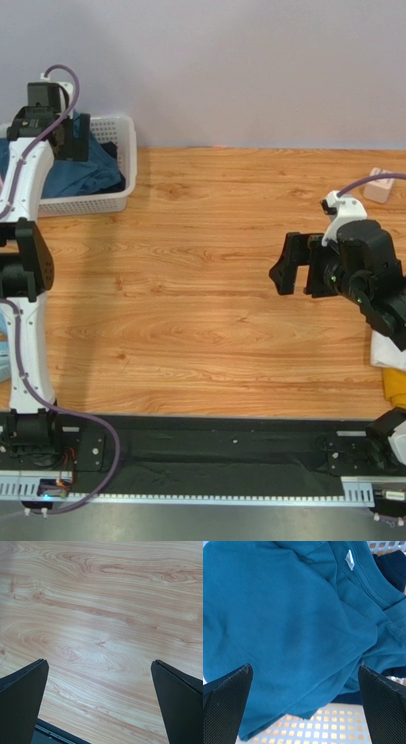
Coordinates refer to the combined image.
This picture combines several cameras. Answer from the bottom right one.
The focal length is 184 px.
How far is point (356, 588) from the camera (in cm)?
22.2
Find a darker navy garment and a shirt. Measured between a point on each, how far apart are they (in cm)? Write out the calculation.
Darker navy garment: at (393, 562), depth ≈ 22.8 cm
Shirt: at (304, 668), depth ≈ 23.3 cm
Difference in the image plane ≈ 17.4 cm
Depth difference = 23.3 − 22.8 = 0.5 cm
Straight-line distance = √(difference in the image plane² + depth difference²) = √(17.4² + 0.5²) = 17.4 cm
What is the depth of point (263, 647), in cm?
23.4
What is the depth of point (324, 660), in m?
0.232
